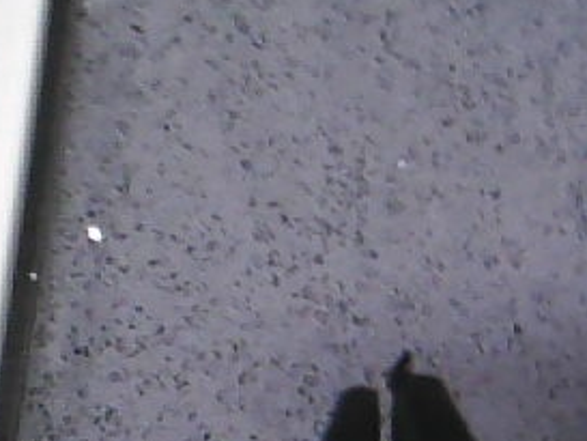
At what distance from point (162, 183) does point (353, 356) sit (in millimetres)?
71

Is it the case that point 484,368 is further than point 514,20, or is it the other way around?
point 514,20

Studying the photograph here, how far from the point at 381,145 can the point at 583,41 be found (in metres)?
0.066

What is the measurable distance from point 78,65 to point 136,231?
0.180 feet

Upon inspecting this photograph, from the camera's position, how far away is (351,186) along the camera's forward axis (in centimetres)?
28.4

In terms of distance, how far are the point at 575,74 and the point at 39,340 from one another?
160mm

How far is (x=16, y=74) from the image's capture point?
0.304m

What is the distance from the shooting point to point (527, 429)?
0.257 m

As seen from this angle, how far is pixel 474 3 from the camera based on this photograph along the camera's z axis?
11.87 inches

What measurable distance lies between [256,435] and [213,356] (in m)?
0.023

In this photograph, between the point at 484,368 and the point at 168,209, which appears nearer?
the point at 484,368

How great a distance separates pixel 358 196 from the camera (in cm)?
28.3

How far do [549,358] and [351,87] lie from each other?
0.092 m

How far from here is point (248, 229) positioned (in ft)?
0.926

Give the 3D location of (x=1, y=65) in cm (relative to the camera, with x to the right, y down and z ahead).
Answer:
(-8.2, -4.4, 30.6)

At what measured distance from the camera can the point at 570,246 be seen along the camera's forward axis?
27.2cm

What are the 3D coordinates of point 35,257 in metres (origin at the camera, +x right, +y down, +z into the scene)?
(-0.067, 0.009, 0.286)

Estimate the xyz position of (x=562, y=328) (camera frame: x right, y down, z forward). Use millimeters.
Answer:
(68, 27, 264)

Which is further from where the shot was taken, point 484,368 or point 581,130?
point 581,130

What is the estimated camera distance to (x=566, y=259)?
27.1 cm

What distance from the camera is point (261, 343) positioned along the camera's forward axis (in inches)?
10.65
